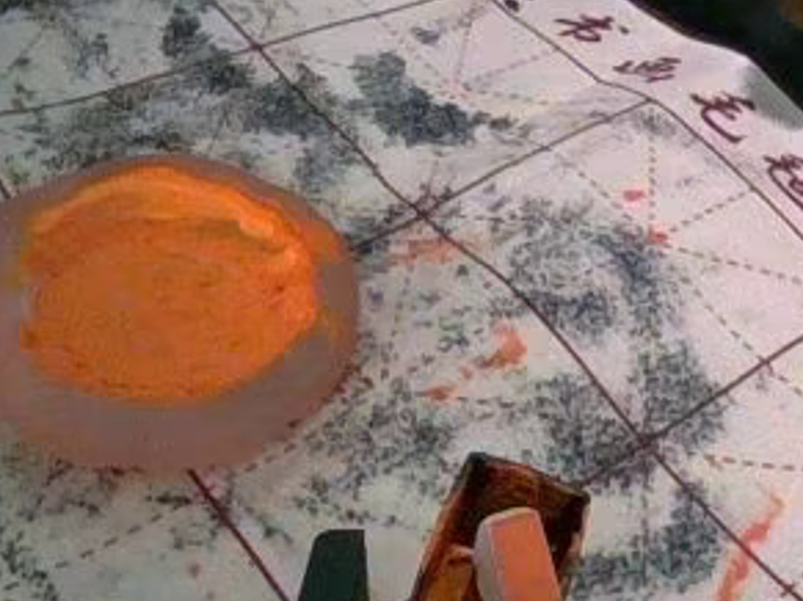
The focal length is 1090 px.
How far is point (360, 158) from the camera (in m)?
0.346
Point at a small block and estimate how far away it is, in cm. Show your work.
Pixel: (514, 563)
Opposite edges: (478, 588), (556, 571)
Apparent size = √((556 − 478)² + (588 − 571)²) = 80 px
True size ≈ 1.4 cm
Distance from the camera = focal length × true size ÷ apparent size = 1090 × 1.4 ÷ 80 = 19.1 cm
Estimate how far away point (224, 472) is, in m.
0.254
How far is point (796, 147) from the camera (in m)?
0.380
